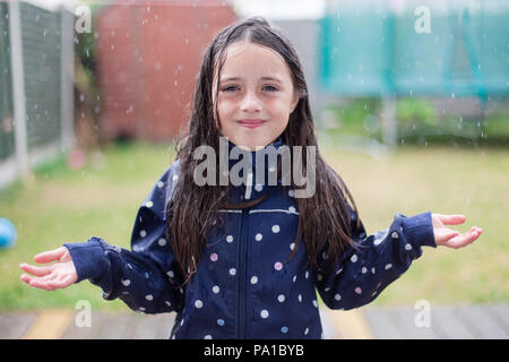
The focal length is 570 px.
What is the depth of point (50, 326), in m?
2.588
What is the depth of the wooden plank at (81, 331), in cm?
251.1
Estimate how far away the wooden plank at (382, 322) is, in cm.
257.2
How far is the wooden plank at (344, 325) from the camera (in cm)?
258.1
